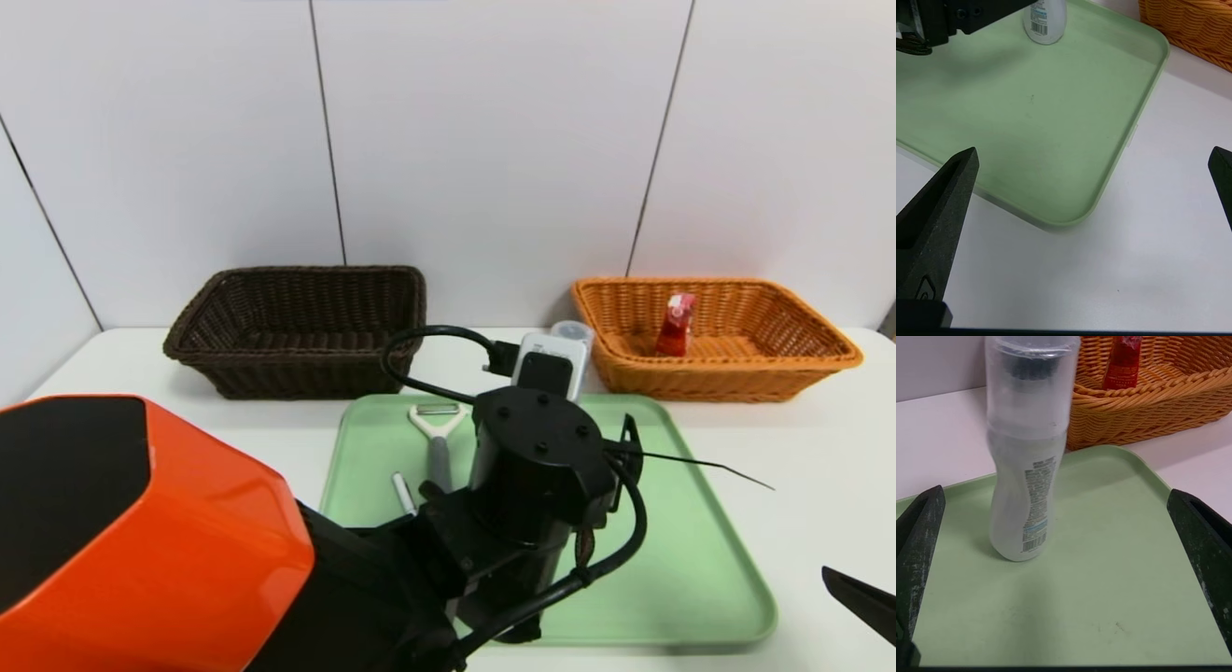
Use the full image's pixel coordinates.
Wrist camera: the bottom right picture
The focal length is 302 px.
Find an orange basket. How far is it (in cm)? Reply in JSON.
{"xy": [1181, 392], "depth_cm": 24.0}
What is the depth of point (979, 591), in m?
0.207
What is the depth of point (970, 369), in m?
0.363
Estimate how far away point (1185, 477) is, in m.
0.298
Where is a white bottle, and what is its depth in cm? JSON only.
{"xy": [1025, 489], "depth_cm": 16.5}
